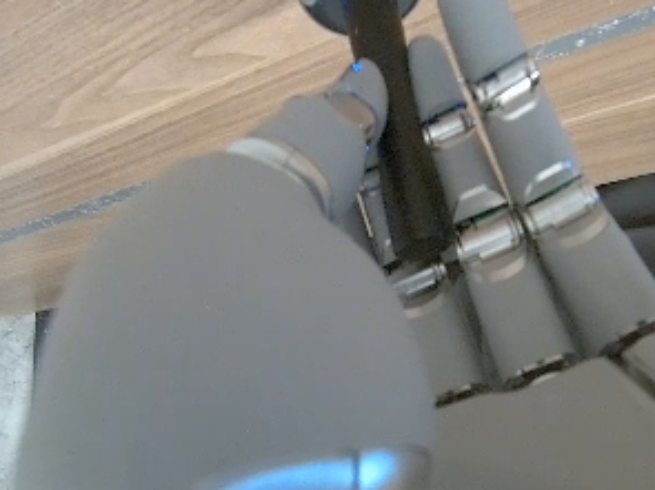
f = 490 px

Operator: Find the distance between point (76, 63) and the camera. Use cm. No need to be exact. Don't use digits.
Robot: Thirty centimetres.
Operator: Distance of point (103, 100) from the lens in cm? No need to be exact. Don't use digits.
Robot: Thirty-three centimetres.
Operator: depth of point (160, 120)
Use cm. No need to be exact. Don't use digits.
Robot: Thirty-five centimetres.
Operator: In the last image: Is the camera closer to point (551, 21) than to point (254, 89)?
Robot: Yes.
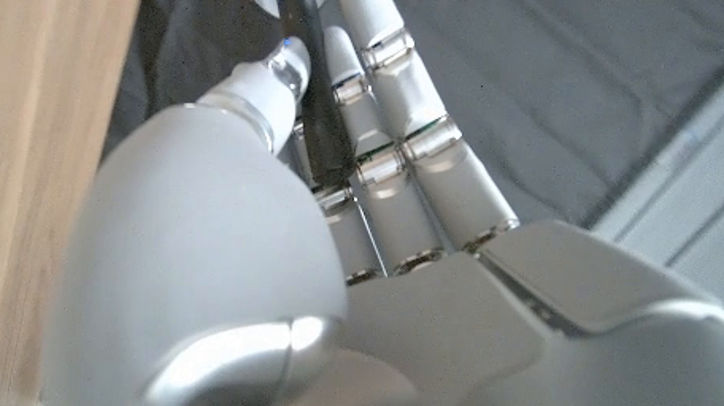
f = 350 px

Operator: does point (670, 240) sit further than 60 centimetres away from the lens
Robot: Yes.
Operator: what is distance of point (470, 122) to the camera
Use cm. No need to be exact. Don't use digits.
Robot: Fifty-nine centimetres.
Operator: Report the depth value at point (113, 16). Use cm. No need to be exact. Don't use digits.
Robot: Forty-five centimetres.
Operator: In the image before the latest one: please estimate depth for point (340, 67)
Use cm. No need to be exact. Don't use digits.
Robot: Thirty centimetres.
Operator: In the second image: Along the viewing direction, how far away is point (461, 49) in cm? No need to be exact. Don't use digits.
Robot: Fifty-five centimetres.
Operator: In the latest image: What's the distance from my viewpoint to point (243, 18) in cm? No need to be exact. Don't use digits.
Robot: Fifty-one centimetres.
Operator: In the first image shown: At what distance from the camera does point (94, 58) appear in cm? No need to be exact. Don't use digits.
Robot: Twenty-nine centimetres.
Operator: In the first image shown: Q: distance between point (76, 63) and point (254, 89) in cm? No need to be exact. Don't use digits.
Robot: Nine centimetres.
